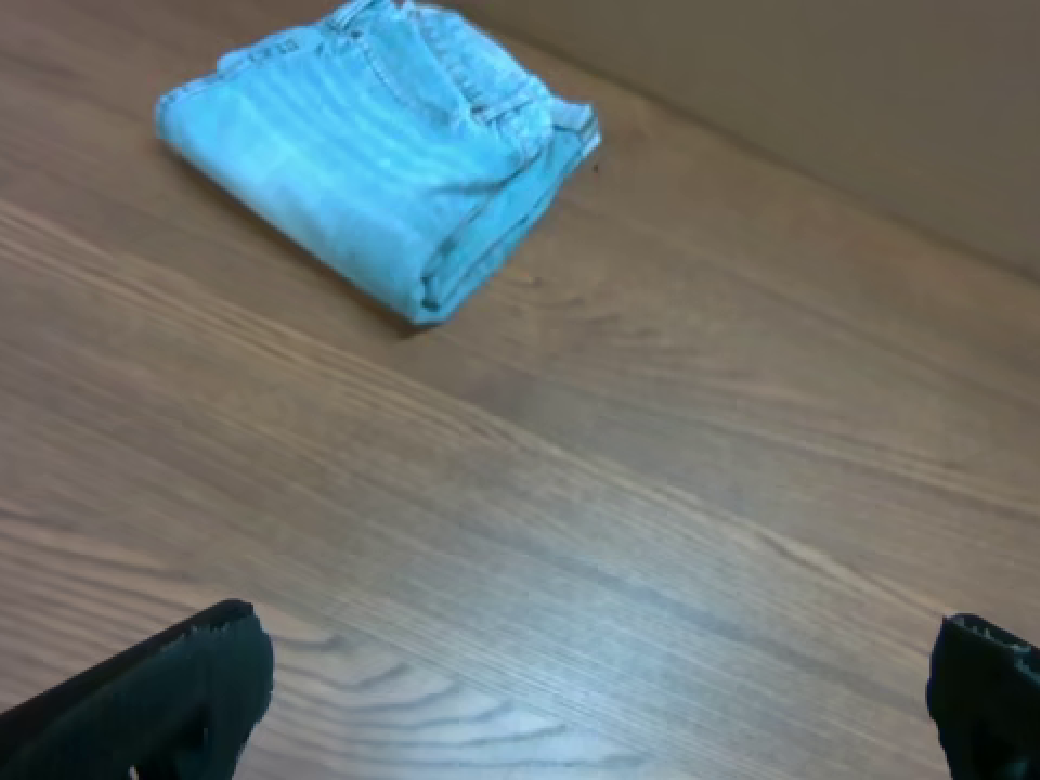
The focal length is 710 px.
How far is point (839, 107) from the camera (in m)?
0.613
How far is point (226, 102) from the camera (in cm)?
46.5
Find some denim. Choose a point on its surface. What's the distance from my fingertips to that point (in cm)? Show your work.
Where the fingertips would meet: at (593, 641), depth: about 9.5 cm
Denim: at (373, 126), depth: about 49.8 cm
Ahead = object depth - fingertip depth = 49.8 - 9.5 = 40.3 cm
Right of the fingertips: about -16.0 cm
Down from the fingertips: about -22.2 cm
Total distance = sqrt(ahead^2 + right^2 + down^2) = sqrt(40.3^2 + (-16.0)^2 + (-22.2)^2) = 48.7 cm
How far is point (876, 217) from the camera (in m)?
0.681
